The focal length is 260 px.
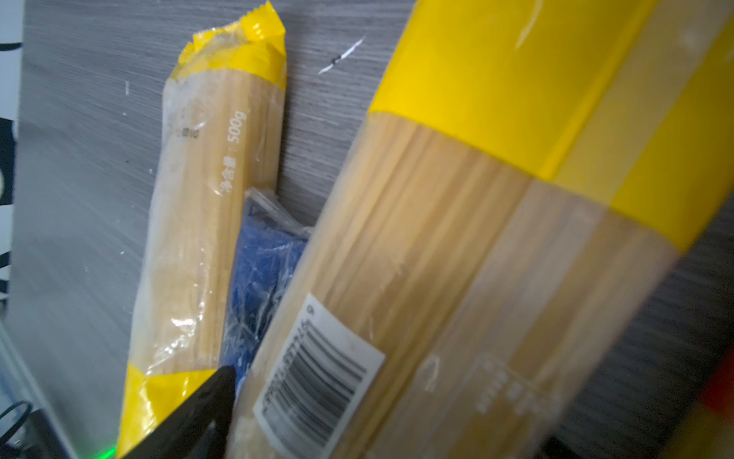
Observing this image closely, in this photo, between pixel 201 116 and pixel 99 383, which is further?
pixel 99 383

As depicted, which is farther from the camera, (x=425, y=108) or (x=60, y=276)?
(x=60, y=276)

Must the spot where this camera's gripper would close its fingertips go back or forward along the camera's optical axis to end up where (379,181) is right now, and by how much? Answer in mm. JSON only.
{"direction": "back", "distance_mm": 27}

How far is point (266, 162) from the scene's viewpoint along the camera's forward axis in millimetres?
121

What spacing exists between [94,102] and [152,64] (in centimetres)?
8.8

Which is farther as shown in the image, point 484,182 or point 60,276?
point 60,276

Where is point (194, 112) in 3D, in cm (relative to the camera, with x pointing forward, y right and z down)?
(11.5, -7.0, -5.0)

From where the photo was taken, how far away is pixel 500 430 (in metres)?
0.055

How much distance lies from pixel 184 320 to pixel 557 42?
160 millimetres

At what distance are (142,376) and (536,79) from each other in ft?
0.581

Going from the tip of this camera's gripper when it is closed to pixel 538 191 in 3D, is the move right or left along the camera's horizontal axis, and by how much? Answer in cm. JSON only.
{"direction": "right", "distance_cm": 4.2}

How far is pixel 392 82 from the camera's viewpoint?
0.072m

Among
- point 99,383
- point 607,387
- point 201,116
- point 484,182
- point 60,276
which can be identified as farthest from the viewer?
point 60,276

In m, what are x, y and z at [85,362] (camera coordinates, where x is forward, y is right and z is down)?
(0.242, -0.250, 0.114)

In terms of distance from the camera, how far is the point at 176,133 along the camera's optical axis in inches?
4.74

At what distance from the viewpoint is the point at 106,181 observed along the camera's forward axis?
0.213 meters

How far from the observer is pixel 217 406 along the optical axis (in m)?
0.078

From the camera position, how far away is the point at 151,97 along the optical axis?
0.592 ft

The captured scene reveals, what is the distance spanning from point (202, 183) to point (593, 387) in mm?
161

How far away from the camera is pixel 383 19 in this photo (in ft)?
0.351

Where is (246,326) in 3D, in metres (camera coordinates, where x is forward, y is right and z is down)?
(0.106, -0.043, 0.036)

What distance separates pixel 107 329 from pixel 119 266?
0.059 m

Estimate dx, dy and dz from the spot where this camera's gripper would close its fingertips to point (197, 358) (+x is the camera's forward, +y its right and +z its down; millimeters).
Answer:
(28, -72, 6)

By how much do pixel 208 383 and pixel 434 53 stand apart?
0.110m

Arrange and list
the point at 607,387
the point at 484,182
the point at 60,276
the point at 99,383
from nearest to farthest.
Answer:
1. the point at 484,182
2. the point at 607,387
3. the point at 99,383
4. the point at 60,276

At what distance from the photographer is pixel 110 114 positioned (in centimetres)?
20.6

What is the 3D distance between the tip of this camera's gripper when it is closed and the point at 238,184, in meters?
0.089
